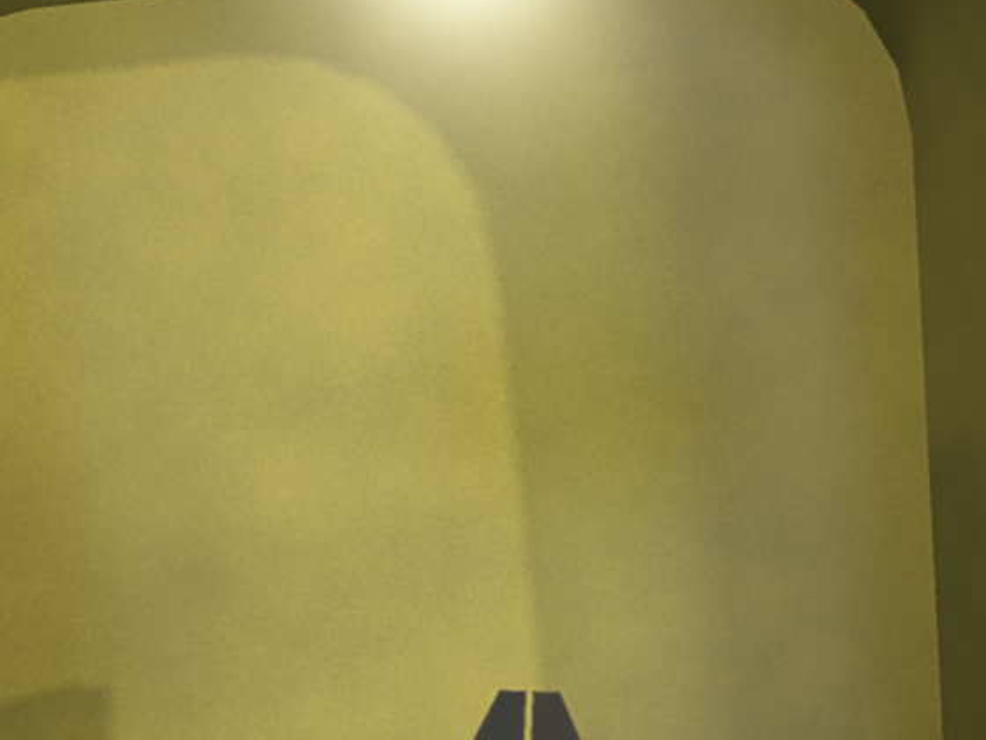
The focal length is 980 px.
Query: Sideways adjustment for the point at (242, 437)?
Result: Left by 2.0 in.
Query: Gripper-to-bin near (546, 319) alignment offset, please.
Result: Right by 0.1 in, up by 1.6 in.
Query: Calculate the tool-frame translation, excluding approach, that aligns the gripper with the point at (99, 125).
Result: Left by 2.9 in, up by 2.8 in.
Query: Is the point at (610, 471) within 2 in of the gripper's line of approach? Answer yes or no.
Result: Yes.
